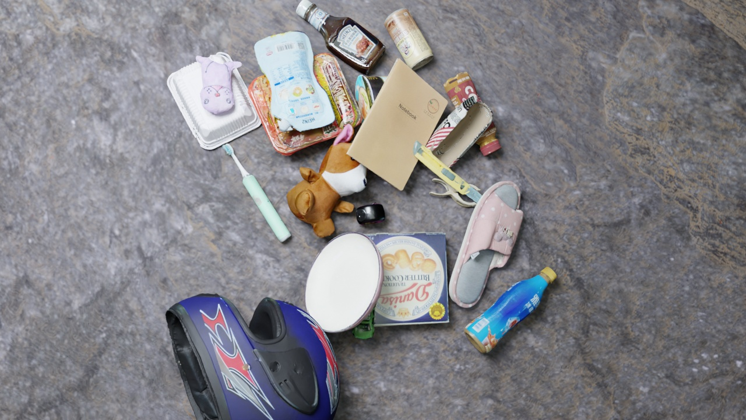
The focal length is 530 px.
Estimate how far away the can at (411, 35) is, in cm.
111.2
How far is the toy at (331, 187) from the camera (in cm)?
103.3
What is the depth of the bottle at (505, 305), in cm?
107.6
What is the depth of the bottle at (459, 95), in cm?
111.2
